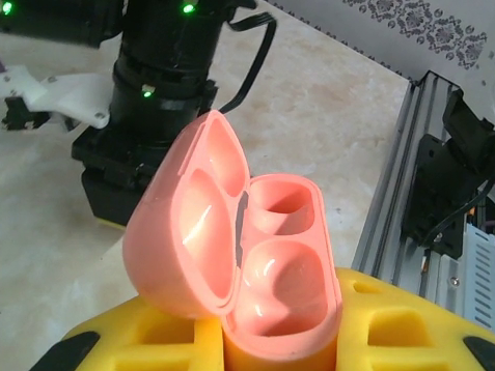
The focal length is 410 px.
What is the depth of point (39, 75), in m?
0.426
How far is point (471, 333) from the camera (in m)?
0.062
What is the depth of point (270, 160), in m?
0.456
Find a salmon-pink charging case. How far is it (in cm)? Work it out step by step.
Pixel: (271, 284)
Opposite edges: (148, 188), (340, 296)
Size in the image = sqrt((340 - 148)**2 + (296 - 188)**2) = 220 px
Real size ~ 3.8 cm
Distance = focal length * real size / size in the image = 410 * 3.8 / 220 = 7.1 cm
